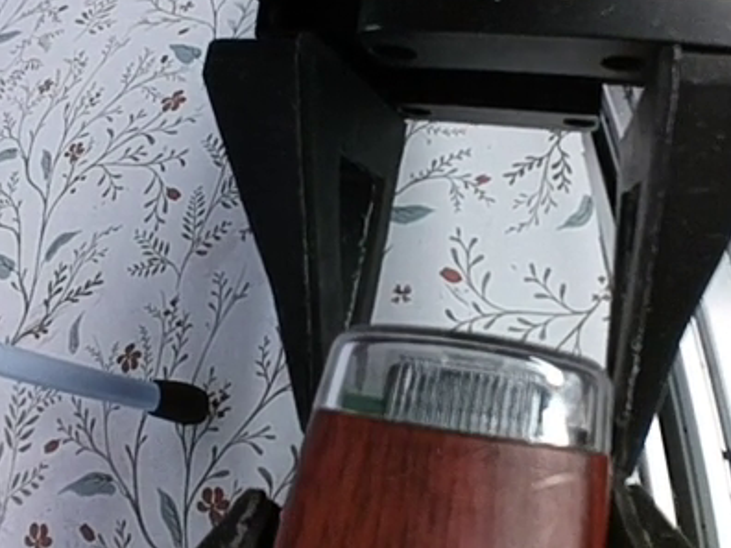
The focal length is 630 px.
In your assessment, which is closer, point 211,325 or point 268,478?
point 268,478

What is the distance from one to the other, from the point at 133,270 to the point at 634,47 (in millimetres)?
301

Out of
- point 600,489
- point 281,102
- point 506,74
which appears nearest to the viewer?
point 600,489

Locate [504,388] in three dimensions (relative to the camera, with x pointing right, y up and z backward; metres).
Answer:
(0.017, -0.015, -0.077)

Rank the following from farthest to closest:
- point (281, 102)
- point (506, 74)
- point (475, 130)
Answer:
1. point (475, 130)
2. point (506, 74)
3. point (281, 102)

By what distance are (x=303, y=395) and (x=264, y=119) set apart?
0.054m

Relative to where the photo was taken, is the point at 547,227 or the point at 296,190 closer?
the point at 296,190

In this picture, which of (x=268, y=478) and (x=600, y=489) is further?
(x=268, y=478)

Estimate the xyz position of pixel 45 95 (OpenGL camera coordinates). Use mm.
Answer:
(-247, 128, -424)

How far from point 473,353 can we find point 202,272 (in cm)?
26.7

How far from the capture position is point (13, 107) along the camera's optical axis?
1.388 ft

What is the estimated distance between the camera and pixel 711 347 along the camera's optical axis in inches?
10.38

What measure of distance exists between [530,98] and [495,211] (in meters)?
0.189

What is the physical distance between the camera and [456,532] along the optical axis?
70 millimetres

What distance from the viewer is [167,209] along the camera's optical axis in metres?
0.351

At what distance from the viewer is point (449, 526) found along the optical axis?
71 millimetres

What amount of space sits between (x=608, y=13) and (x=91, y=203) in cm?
34.5

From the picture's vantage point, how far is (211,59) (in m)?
0.106

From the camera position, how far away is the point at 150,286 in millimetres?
327

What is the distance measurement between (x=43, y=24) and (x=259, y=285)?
1.166 ft

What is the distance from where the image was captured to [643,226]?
95mm

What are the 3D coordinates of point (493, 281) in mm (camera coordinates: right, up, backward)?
(62, -4, -300)

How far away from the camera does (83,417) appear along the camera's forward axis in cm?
29.3
